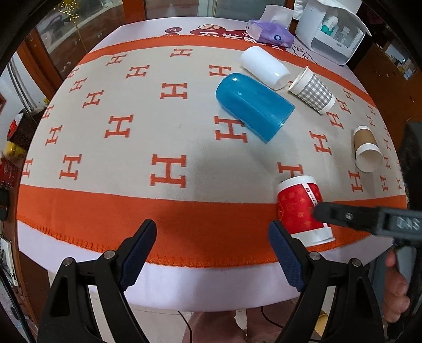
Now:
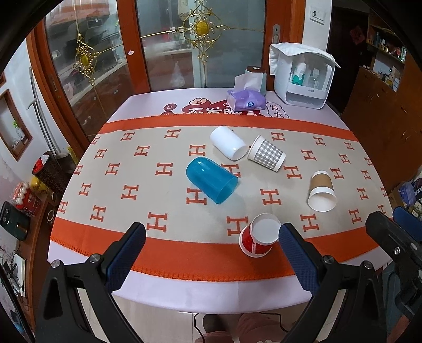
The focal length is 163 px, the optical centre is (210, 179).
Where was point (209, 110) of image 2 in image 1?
[226, 35]
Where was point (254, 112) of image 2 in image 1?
[279, 47]
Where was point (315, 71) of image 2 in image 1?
[345, 29]
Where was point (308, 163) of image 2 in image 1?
[345, 114]
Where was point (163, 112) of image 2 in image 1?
[166, 33]
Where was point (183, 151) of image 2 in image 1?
[201, 70]
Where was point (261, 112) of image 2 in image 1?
[287, 49]
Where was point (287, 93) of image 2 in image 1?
[314, 39]
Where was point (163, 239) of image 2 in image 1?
[182, 201]
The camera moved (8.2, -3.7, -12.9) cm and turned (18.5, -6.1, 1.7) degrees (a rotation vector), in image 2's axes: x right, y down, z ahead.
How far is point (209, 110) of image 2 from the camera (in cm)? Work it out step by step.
Same point in image 1: (226, 35)
Lens distortion: too large to triangulate
Depth ≈ 57.8 cm
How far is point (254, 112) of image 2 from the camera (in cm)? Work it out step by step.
Same point in image 1: (279, 47)
Lens distortion: too large to triangulate
Depth ≈ 57.2 cm
